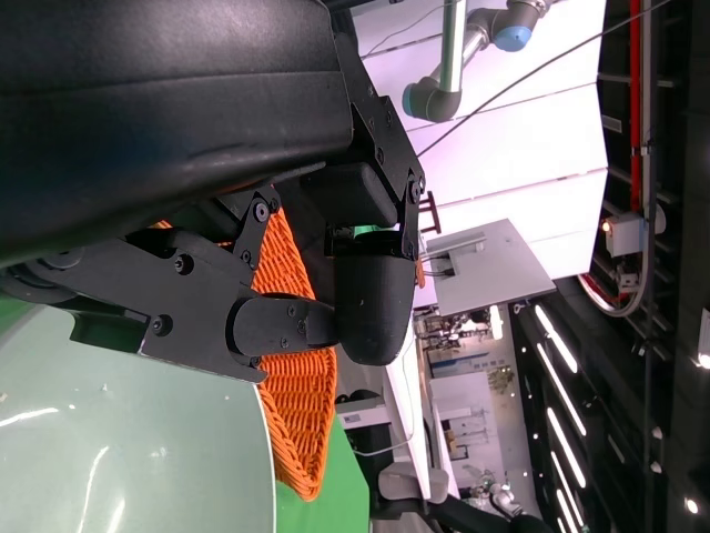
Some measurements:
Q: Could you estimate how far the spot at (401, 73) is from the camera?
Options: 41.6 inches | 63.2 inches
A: 63.2 inches
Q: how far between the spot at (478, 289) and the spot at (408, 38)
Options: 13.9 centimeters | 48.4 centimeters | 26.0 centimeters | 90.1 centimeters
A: 90.1 centimeters
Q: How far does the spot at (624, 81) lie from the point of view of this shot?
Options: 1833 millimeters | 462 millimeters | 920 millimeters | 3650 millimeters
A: 3650 millimeters
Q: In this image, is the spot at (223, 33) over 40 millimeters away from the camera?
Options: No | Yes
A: Yes
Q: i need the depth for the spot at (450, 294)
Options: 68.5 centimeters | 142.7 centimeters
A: 142.7 centimeters
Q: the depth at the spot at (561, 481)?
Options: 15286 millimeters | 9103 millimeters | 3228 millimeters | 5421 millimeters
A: 5421 millimeters
